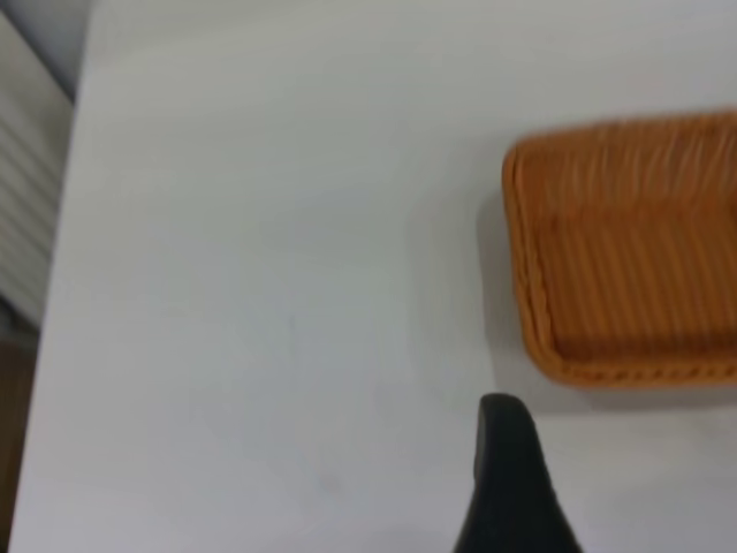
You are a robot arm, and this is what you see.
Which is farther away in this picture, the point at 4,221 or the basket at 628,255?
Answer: the point at 4,221
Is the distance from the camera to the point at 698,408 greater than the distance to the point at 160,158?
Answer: nope
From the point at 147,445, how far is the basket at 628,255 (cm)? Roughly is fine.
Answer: about 42 cm
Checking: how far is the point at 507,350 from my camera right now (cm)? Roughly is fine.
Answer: about 58 cm
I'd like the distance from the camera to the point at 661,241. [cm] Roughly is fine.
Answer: about 59 cm
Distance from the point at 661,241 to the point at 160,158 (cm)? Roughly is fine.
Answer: about 44 cm
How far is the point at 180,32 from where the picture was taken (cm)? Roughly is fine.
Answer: about 70 cm
